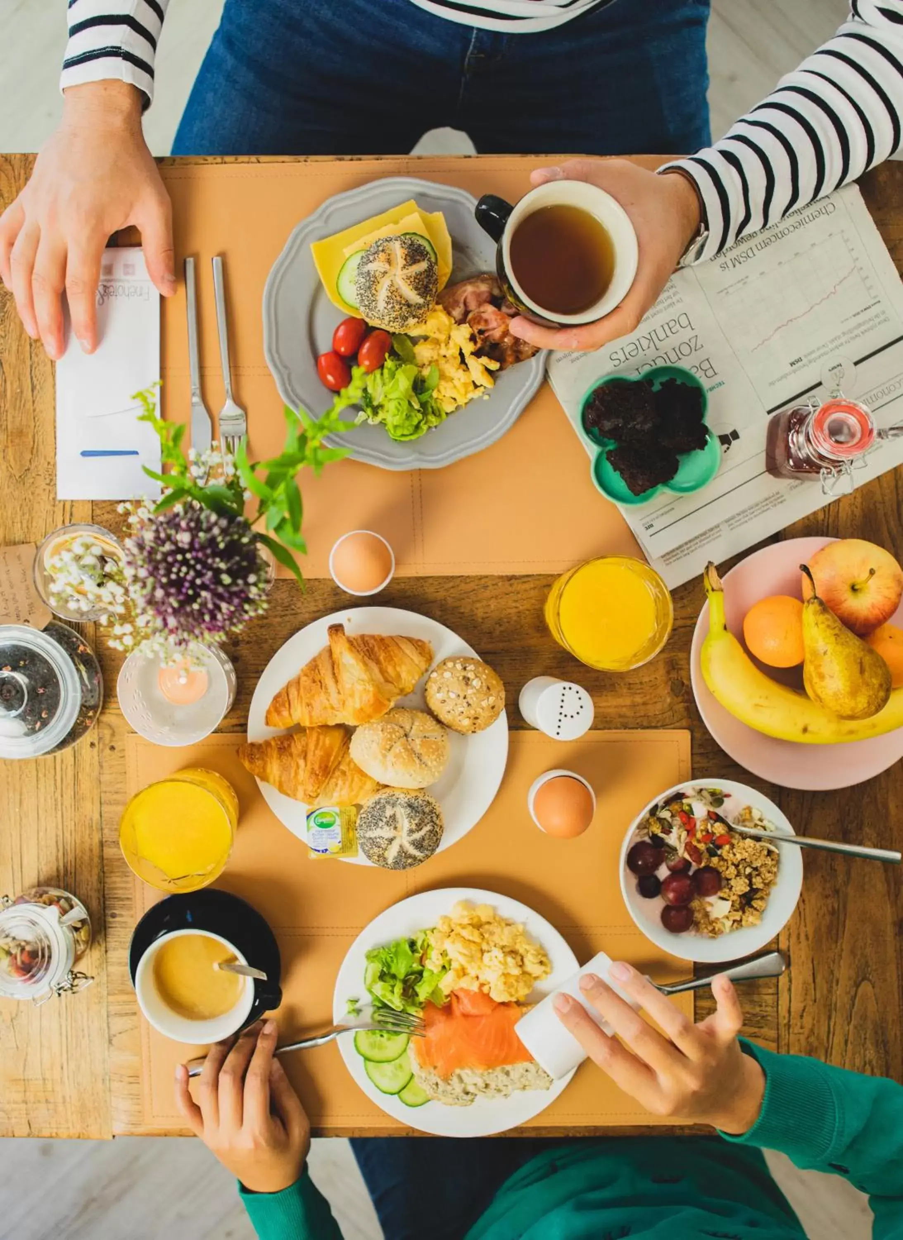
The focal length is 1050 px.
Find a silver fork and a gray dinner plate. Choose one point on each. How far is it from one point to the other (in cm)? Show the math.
Silver fork: pixel (347, 1026), depth ≈ 90.1 cm
Gray dinner plate: pixel (319, 320), depth ≈ 89.9 cm
Difference across the image ≈ 60.5 cm
Depth difference = 90.1 - 89.9 = 0.2 cm
Distance = √(difference across the image² + depth difference²) = √(60.5² + 0.2²) = 60.5 cm
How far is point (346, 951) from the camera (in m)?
0.92
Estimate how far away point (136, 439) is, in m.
0.90
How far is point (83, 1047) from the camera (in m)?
0.90
